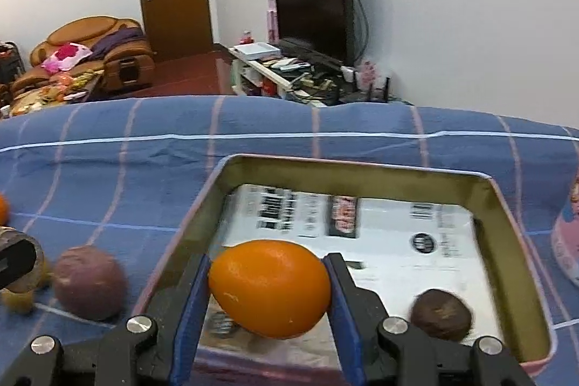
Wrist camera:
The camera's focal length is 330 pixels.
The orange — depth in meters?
0.094
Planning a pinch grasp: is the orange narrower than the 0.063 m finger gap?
yep
